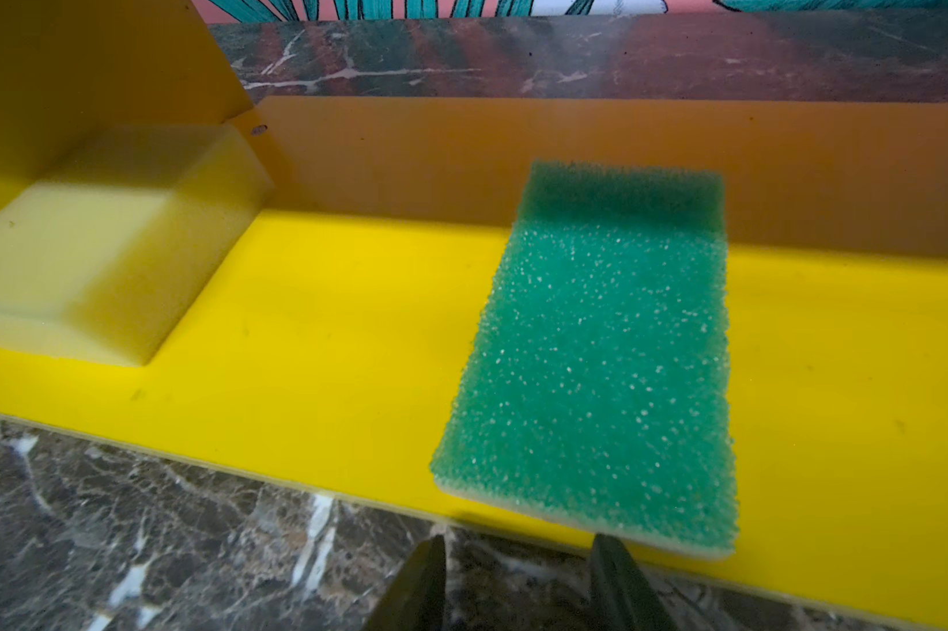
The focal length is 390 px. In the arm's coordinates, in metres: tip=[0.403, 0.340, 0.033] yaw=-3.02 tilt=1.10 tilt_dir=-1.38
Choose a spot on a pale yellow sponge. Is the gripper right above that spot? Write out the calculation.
Pale yellow sponge: at (91, 262)
Where the gripper would land: (518, 568)
Offset right in the image ≈ -0.136 m
Offset up in the image ≈ 0.081 m
Image right, in the arm's axes = (cos(yaw), sin(yaw)) = (cos(-3.02), sin(-3.02)) = (-0.993, -0.121)
Image up, in the arm's axes = (-sin(yaw), cos(yaw)) = (0.121, -0.993)
Move = offset right · image right + offset up · image up = -0.136 · (-0.993, -0.121) + 0.081 · (0.121, -0.993) = (0.145, -0.064) m
New position = tip + move = (0.403, 0.340) + (0.145, -0.064) = (0.548, 0.276) m
Length of the move = √(0.145² + (-0.064)²) = 0.158 m
Lined up (within 0.02 m)? 0.158 ≥ 0.02, so no
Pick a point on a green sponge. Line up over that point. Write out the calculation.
Green sponge: at (587, 439)
Where the gripper would land: (518, 568)
Offset right in the image ≈ 0.020 m
Offset up in the image ≈ 0.020 m
Image right, in the arm's axes = (cos(yaw), sin(yaw)) = (cos(-3.02), sin(-3.02)) = (-0.993, -0.121)
Image up, in the arm's axes = (-sin(yaw), cos(yaw)) = (0.121, -0.993)
Move = offset right · image right + offset up · image up = 0.020 · (-0.993, -0.121) + 0.020 · (0.121, -0.993) = (-0.017, -0.022) m
New position = tip + move = (0.403, 0.340) + (-0.017, -0.022) = (0.386, 0.318) m
Length of the move = √((-0.017)² + (-0.022)²) = 0.028 m
Lined up to begin with (within 0.02 m)? 0.028 ≥ 0.02, so no
